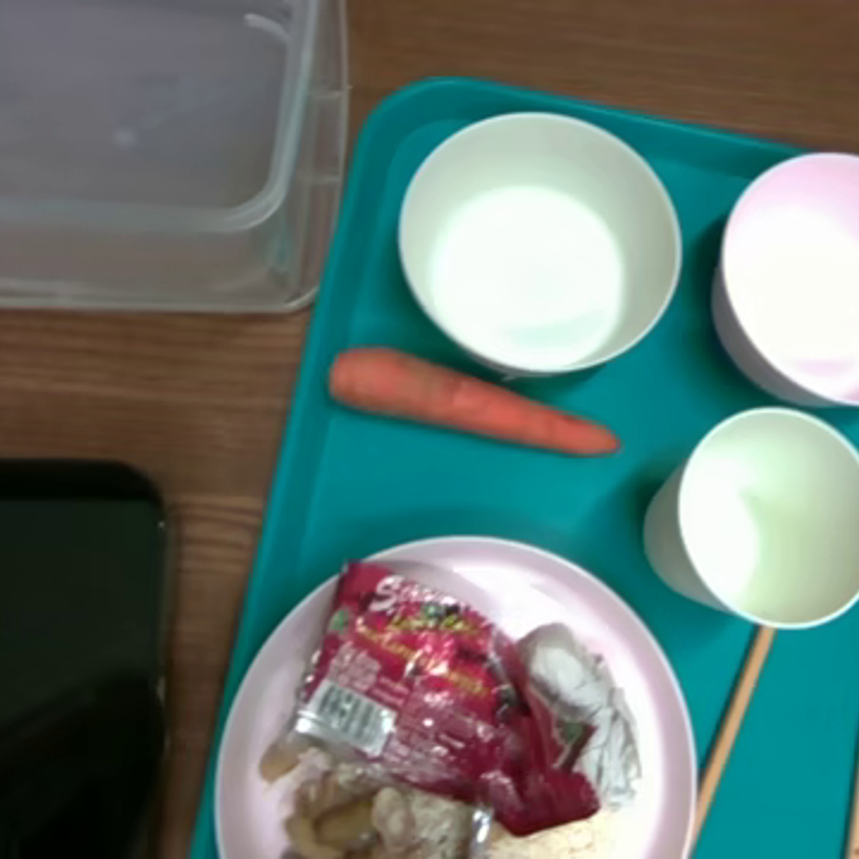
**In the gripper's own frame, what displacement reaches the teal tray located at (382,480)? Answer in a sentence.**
You'd move 0.065 m to the left, 0.098 m down and 0.226 m forward.

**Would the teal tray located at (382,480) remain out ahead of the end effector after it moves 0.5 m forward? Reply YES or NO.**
NO

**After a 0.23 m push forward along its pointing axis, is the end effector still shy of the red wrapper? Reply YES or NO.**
NO

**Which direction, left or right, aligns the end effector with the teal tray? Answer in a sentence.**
Pretty sure it's left.

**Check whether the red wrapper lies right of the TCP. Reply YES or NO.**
NO

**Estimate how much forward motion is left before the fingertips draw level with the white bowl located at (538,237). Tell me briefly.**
Looks like 0.299 m.

